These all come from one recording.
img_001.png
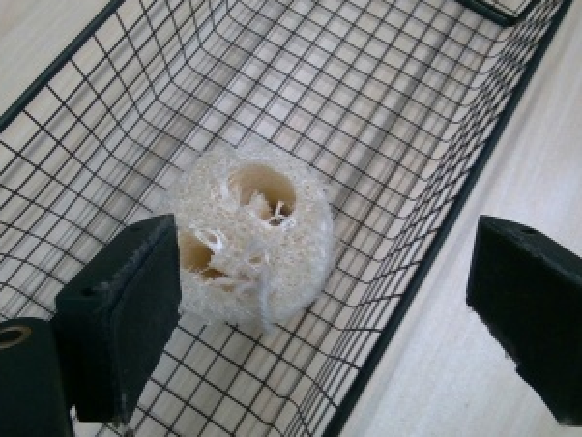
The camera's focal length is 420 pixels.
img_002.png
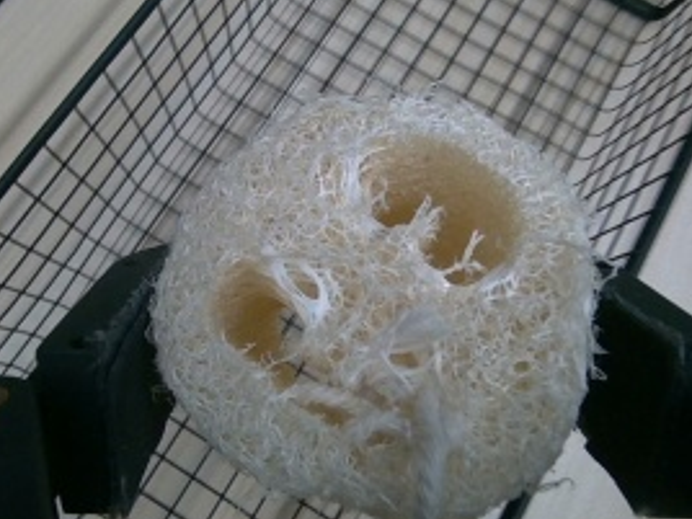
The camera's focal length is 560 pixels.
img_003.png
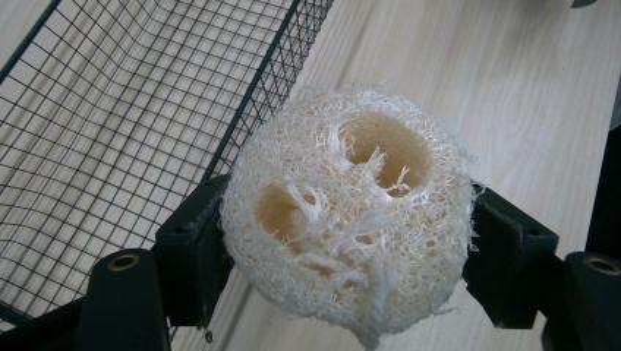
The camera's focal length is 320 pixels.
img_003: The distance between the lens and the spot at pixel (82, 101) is 26cm.
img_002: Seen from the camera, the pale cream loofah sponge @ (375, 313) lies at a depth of 7cm.
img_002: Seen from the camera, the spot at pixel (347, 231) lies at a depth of 7cm.
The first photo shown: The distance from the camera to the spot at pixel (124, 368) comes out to 7cm.
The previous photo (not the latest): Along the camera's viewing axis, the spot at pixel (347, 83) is 23cm out.
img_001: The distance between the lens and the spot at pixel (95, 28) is 16cm.
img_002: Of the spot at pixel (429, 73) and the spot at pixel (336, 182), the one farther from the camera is the spot at pixel (429, 73).
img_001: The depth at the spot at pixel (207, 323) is 20cm.
